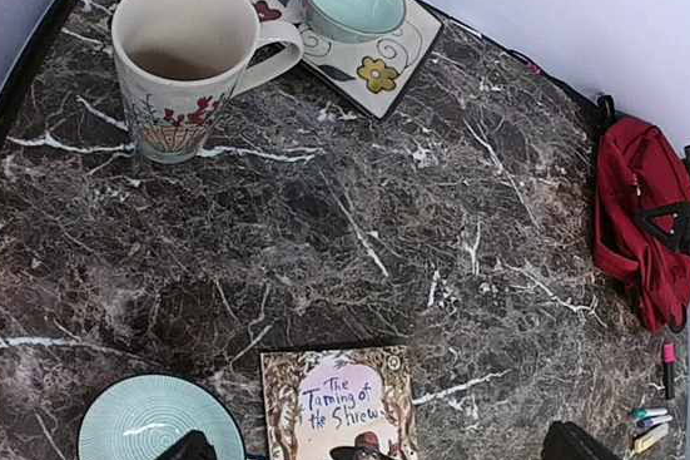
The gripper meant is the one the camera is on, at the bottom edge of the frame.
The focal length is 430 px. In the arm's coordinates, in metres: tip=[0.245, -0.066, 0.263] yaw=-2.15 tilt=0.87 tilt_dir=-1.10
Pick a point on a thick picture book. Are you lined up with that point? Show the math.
Thick picture book: pixel (338, 406)
Going straight down, the gripper lands at: (216, 385)
Offset right in the image ≈ 0.098 m
Offset up in the image ≈ -0.016 m
Image right, in the arm's axes = (cos(yaw), sin(yaw)) = (cos(-2.15), sin(-2.15)) = (-0.547, -0.837)
Image up, in the arm's axes = (-sin(yaw), cos(yaw)) = (0.837, -0.547)
Move = offset right · image right + offset up · image up = 0.098 · (-0.547, -0.837) + (-0.016) · (0.837, -0.547) = (-0.067, -0.073) m
Goal = tip + move = (0.245, -0.066) + (-0.067, -0.073) = (0.178, -0.139) m
Length of the move = √((-0.067)² + (-0.073)²) = 0.099 m
Lined up (within 0.02 m)? 0.099 ≥ 0.02, so no
